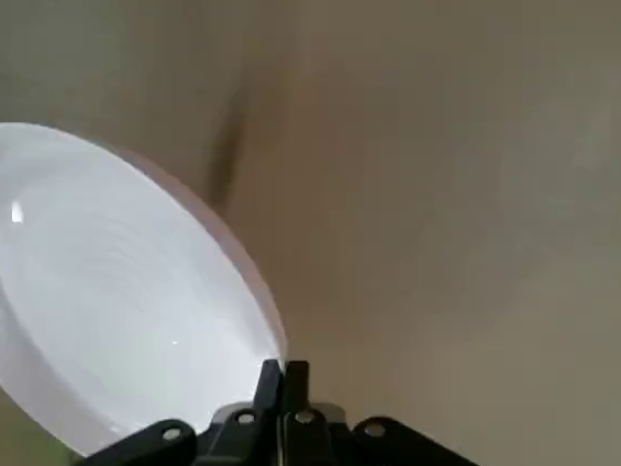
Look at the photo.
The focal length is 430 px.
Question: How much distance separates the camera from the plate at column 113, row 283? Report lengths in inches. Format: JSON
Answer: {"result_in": 6.9}

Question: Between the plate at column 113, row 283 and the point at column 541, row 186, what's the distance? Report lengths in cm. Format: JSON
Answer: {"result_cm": 23.2}

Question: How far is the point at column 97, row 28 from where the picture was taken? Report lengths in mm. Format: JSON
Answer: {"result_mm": 250}

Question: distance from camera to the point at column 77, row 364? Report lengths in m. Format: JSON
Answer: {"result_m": 0.198}

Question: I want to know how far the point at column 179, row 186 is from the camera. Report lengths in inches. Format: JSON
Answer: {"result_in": 5.4}

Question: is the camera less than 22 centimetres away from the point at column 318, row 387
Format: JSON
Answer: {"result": false}

